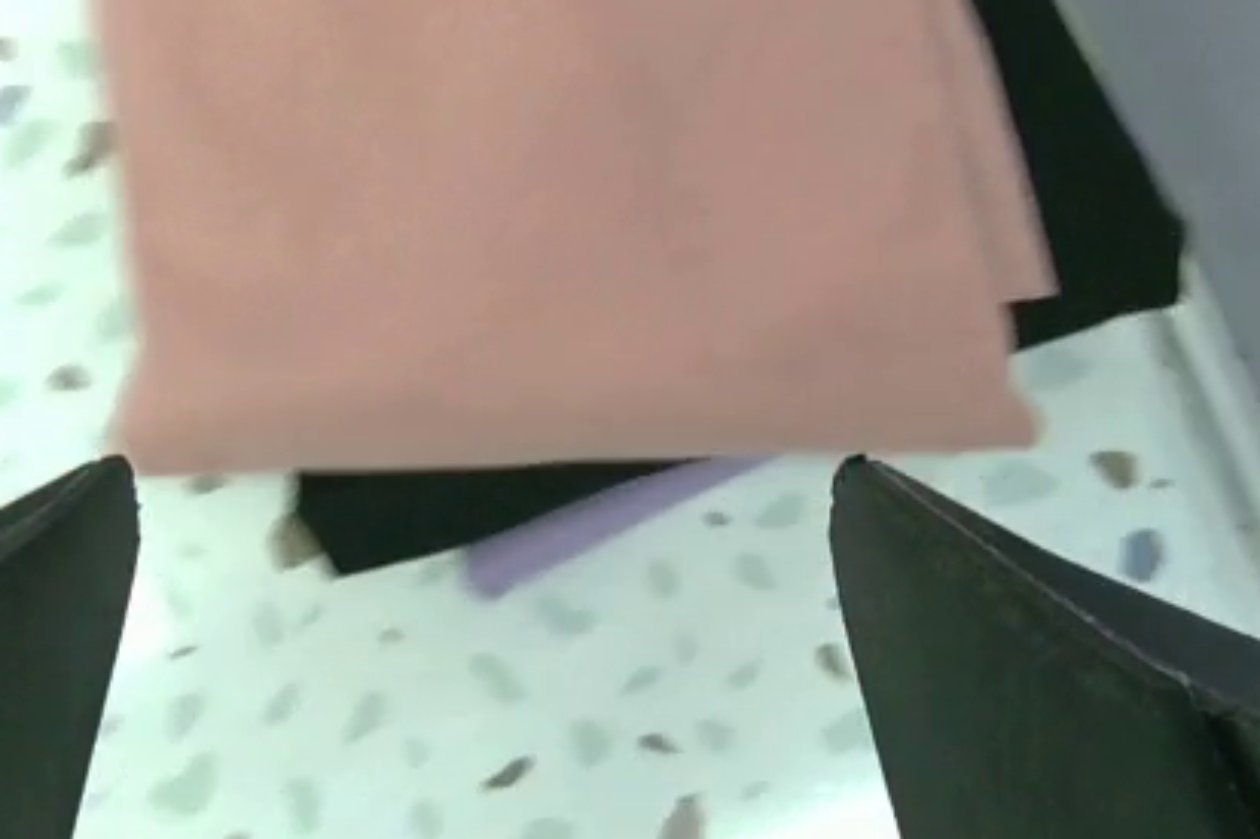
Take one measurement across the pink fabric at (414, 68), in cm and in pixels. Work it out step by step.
Real size ≈ 22.6 cm
Edge pixels: (107, 88), (975, 32)
Size in pixels = √((975 - 107)² + (88 - 32)²) = 870 px
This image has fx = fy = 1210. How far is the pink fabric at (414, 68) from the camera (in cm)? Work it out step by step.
Distance = focal length · real size / size in pixels = 1210 · 22.6 / 870 = 31.4 cm
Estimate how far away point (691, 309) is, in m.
0.293
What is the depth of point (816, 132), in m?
0.297
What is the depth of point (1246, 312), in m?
0.353
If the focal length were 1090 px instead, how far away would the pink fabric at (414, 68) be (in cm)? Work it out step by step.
Distance = focal length · real size / size in pixels = 1090 · 22.6 / 870 = 28.3 cm
